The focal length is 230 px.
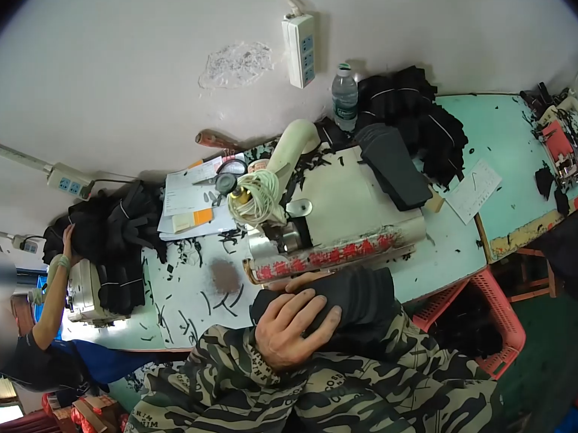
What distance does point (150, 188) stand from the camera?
615 mm

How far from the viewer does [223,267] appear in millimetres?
606

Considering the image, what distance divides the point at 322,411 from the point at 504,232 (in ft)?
2.180

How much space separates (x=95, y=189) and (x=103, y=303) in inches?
15.28

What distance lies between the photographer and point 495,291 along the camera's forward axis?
779 millimetres

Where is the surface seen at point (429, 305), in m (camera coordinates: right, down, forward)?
(0.752, 0.464, 1.007)

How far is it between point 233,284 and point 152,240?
0.301m

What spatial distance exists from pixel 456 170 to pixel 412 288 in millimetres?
341

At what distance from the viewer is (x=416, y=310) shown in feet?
3.644

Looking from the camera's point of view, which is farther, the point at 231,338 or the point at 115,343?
the point at 115,343

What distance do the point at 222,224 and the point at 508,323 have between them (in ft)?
5.008

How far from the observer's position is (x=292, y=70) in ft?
1.321

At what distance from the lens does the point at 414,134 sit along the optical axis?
48.7cm

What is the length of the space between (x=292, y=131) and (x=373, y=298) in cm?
27.9

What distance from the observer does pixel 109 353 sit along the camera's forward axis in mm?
633

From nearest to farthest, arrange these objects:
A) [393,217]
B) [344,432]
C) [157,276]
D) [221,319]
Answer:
[344,432] < [393,217] < [221,319] < [157,276]

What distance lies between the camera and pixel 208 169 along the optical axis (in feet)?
2.220

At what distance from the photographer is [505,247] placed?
0.437m

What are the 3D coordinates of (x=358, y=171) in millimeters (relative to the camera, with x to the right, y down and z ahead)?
(138, -91, 440)

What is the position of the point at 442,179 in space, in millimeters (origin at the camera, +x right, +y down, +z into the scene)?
(413, -109, 525)

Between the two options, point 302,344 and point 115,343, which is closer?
point 302,344

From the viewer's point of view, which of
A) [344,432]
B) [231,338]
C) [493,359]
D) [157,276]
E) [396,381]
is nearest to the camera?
[344,432]

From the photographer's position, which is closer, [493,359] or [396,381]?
[396,381]
